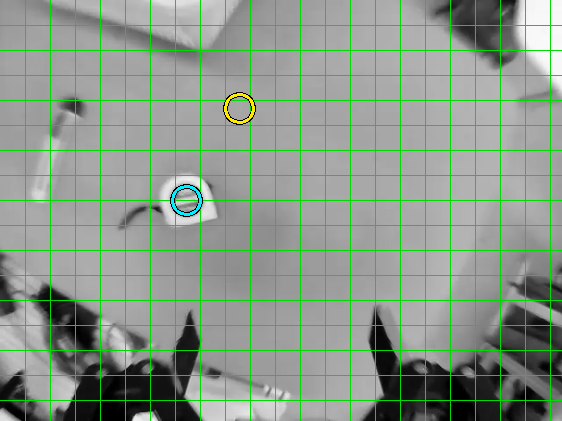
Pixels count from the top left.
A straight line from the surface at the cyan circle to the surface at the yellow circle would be 12.6 centimeters long.
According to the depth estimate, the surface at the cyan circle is 35.1 centimeters from the camera.
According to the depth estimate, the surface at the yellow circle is 36.5 centimeters from the camera.
